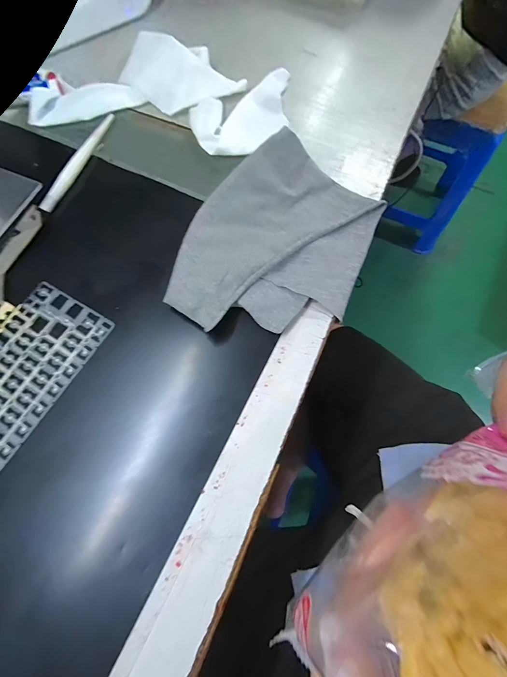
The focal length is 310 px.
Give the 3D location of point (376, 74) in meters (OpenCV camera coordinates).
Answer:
(0.132, -0.283, 0.331)

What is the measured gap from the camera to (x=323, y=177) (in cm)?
27.5

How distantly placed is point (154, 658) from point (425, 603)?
0.522ft

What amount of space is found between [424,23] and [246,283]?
15.09 inches

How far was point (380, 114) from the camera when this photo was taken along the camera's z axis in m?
0.321

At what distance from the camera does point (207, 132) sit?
30.2 cm

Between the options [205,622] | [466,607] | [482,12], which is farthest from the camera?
[482,12]

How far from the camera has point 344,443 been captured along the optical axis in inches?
23.20

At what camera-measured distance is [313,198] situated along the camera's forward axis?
0.892ft

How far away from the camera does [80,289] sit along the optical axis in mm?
255

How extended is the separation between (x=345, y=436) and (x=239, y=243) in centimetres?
47.1

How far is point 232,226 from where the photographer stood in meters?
0.255

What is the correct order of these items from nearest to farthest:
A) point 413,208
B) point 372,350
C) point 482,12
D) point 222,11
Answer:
point 222,11
point 372,350
point 482,12
point 413,208

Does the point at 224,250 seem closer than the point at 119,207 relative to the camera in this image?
Yes

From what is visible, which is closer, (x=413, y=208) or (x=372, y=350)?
(x=372, y=350)

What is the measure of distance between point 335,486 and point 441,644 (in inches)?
18.77

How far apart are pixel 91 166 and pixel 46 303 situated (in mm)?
146

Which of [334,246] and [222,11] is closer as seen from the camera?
[334,246]

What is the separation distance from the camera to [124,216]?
28.3 cm

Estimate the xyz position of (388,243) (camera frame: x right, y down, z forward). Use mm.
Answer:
(549, -384, 1256)

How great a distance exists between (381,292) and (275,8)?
1.031 m

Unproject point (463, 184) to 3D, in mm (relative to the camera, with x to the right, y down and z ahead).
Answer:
(688, -503, 1013)

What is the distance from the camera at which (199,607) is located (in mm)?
186
